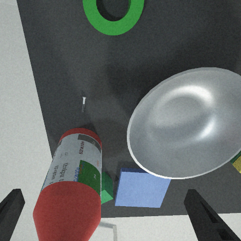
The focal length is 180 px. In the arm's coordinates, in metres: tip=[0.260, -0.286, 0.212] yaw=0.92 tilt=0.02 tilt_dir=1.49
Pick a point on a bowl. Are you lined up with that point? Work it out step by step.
Bowl: pixel (192, 123)
Where the gripper would land: (104, 110)
Error right in the image ~ 0.121 m
Error up in the image ~ -0.017 m
Image right, in the arm's axes = (cos(yaw), sin(yaw)) = (cos(0.92), sin(0.92)) = (0.606, 0.796)
Image up, in the arm's axes = (-sin(yaw), cos(yaw)) = (-0.796, 0.606)
Move = error right * image right + error up * image up = 0.121 * (0.606, 0.796) + (-0.017) * (-0.796, 0.606) = (0.087, 0.086) m
Goal = tip + move = (0.260, -0.286) + (0.087, 0.086) = (0.347, -0.200) m
Length of the move = sqrt(0.087**2 + 0.086**2) = 0.122 m
Lined up (within 0.02 m)? 0.122 >= 0.02, so no
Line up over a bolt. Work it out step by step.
Bolt: pixel (83, 103)
Where the gripper would land: (104, 110)
Error right in the image ~ -0.026 m
Error up in the image ~ 0.011 m
Image right, in the arm's axes = (cos(yaw), sin(yaw)) = (cos(0.92), sin(0.92)) = (0.606, 0.796)
Image up, in the arm's axes = (-sin(yaw), cos(yaw)) = (-0.796, 0.606)
Move = error right * image right + error up * image up = -0.026 * (0.606, 0.796) + 0.011 * (-0.796, 0.606) = (-0.025, -0.014) m
Goal = tip + move = (0.260, -0.286) + (-0.025, -0.014) = (0.235, -0.300) m
Length of the move = sqrt((-0.025)**2 + (-0.014)**2) = 0.029 m
Lined up already (within 0.02 m)? 0.029 >= 0.02, so no
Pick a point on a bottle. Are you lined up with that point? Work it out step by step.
Bottle: pixel (71, 194)
Where the gripper would land: (104, 110)
Error right in the image ~ -0.029 m
Error up in the image ~ -0.027 m
Image right, in the arm's axes = (cos(yaw), sin(yaw)) = (cos(0.92), sin(0.92)) = (0.606, 0.796)
Image up, in the arm's axes = (-sin(yaw), cos(yaw)) = (-0.796, 0.606)
Move = error right * image right + error up * image up = -0.029 * (0.606, 0.796) + (-0.027) * (-0.796, 0.606) = (0.004, -0.039) m
Goal = tip + move = (0.260, -0.286) + (0.004, -0.039) = (0.264, -0.325) m
Length of the move = sqrt(0.004**2 + (-0.039)**2) = 0.039 m
Lined up (within 0.02 m)? 0.039 >= 0.02, so no
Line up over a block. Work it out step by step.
Block: pixel (106, 188)
Where the gripper would land: (104, 110)
Error right in the image ~ 0.003 m
Error up in the image ~ -0.113 m
Image right, in the arm's axes = (cos(yaw), sin(yaw)) = (cos(0.92), sin(0.92)) = (0.606, 0.796)
Image up, in the arm's axes = (-sin(yaw), cos(yaw)) = (-0.796, 0.606)
Move = error right * image right + error up * image up = 0.003 * (0.606, 0.796) + (-0.113) * (-0.796, 0.606) = (0.092, -0.066) m
Goal = tip + move = (0.260, -0.286) + (0.092, -0.066) = (0.352, -0.352) m
Length of the move = sqrt(0.092**2 + (-0.066)**2) = 0.113 m
Lined up already (within 0.02 m)? 0.113 >= 0.02, so no
